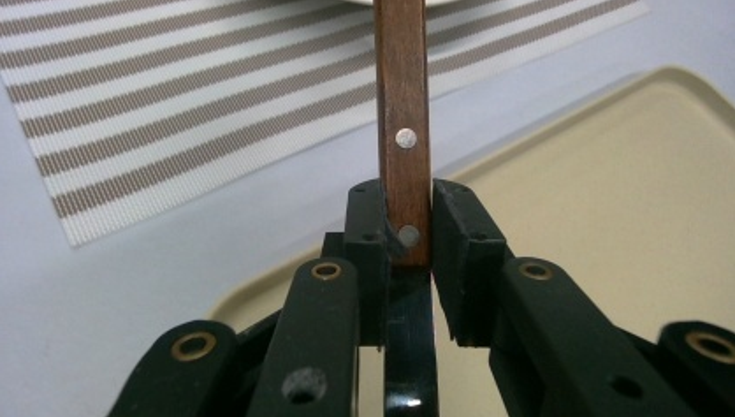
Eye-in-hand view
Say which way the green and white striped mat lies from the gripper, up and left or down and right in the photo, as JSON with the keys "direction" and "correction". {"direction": "up and left", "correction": "The mat's stripes are brown and white, not green and white."}
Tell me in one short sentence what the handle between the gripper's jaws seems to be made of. It seems to be made of brown wood with metal rivets.
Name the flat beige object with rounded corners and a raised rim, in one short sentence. It looks like a tray.
how far the spot at x=334, y=366 from the wooden-handled utensil at x=403, y=129
Roughly is fine. My estimate is 0.07m.
